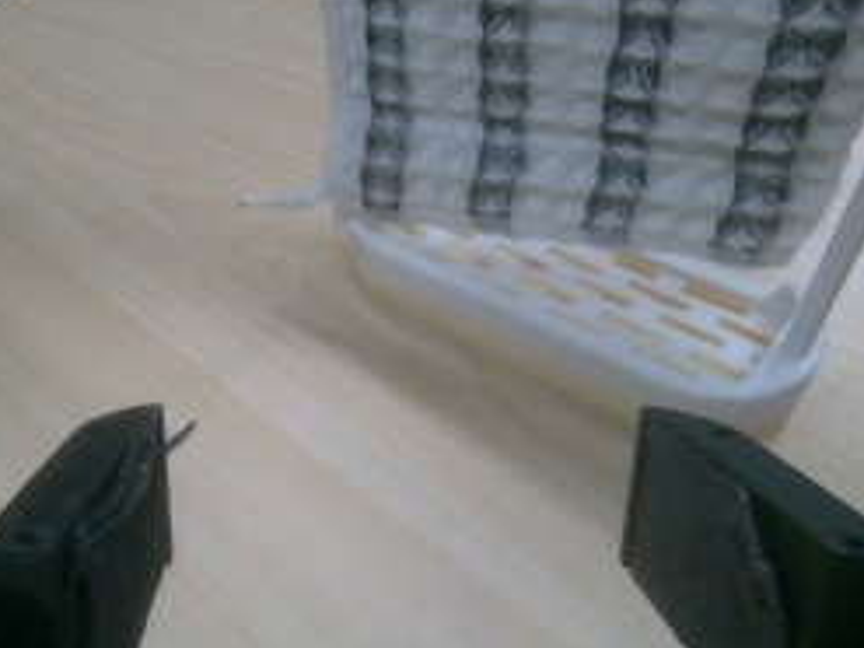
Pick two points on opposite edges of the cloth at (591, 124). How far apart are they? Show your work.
Real size ≈ 13.5 cm
Endpoints: (330, 124), (858, 124)
Size in pixels = 858 − 330 = 528 px
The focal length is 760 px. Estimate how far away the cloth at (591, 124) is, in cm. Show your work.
Depth = focal length × real size / size in pixels = 760 × 13.5 / 528 = 19.4 cm
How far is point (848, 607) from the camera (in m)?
0.067
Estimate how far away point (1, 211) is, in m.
0.358
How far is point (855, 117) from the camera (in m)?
0.168
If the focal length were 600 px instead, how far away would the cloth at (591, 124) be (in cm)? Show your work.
Depth = focal length × real size / size in pixels = 600 × 13.5 / 528 = 15.3 cm
